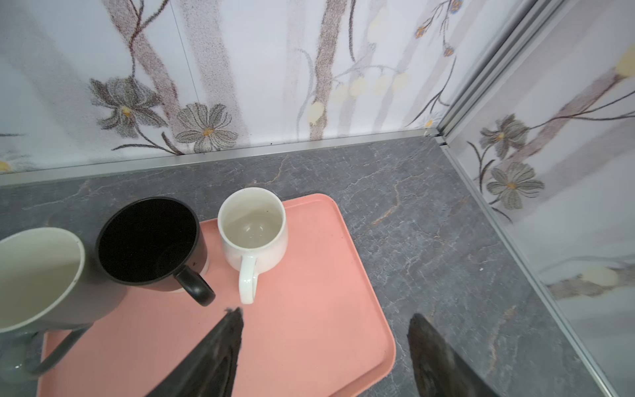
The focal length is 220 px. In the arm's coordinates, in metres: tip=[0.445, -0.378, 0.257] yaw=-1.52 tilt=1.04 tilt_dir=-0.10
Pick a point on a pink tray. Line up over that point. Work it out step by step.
Pink tray: pixel (318, 346)
Going straight down, the gripper lands at: (278, 337)
Error right in the image ≈ 0.054 m
Error up in the image ≈ -0.011 m
Image right, in the arm's axes = (cos(yaw), sin(yaw)) = (cos(-1.52), sin(-1.52)) = (0.051, -0.999)
Image up, in the arm's axes = (-sin(yaw), cos(yaw)) = (0.999, 0.051)
Move = error right × image right + error up × image up = 0.054 × (0.051, -0.999) + (-0.011) × (0.999, 0.051) = (-0.008, -0.055) m
Goal = tip + move = (0.445, -0.378) + (-0.008, -0.055) = (0.437, -0.433) m
Distance to move = √((-0.008)² + (-0.055)²) = 0.056 m
Lined up already (within 0.02 m)? 0.056 ≥ 0.02, so no
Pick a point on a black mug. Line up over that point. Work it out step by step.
Black mug: pixel (133, 263)
Going straight down, the gripper lands at: (278, 337)
Error right in the image ≈ -0.172 m
Error up in the image ≈ 0.066 m
Image right, in the arm's axes = (cos(yaw), sin(yaw)) = (cos(-1.52), sin(-1.52)) = (0.051, -0.999)
Image up, in the arm's axes = (-sin(yaw), cos(yaw)) = (0.999, 0.051)
Move = error right × image right + error up × image up = -0.172 × (0.051, -0.999) + 0.066 × (0.999, 0.051) = (0.057, 0.175) m
Goal = tip + move = (0.445, -0.378) + (0.057, 0.175) = (0.502, -0.203) m
Distance to move = √(0.057² + 0.175²) = 0.184 m
Lined up already (within 0.02 m)? 0.184 ≥ 0.02, so no
